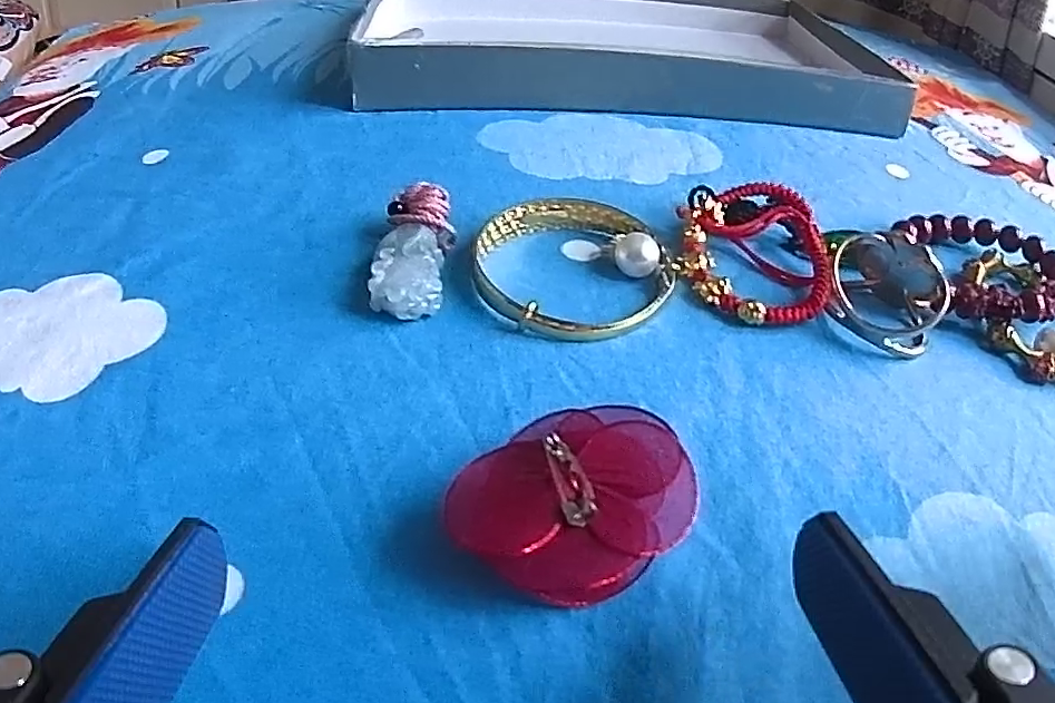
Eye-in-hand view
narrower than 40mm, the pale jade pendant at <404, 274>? yep
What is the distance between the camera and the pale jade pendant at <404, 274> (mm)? Roughly 190mm from the viewpoint.
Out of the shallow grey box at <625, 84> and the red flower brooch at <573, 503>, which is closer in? It's the red flower brooch.
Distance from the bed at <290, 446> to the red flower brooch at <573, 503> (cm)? Around 7.3cm, point to point.
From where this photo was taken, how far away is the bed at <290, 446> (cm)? Depth: 15.6cm.
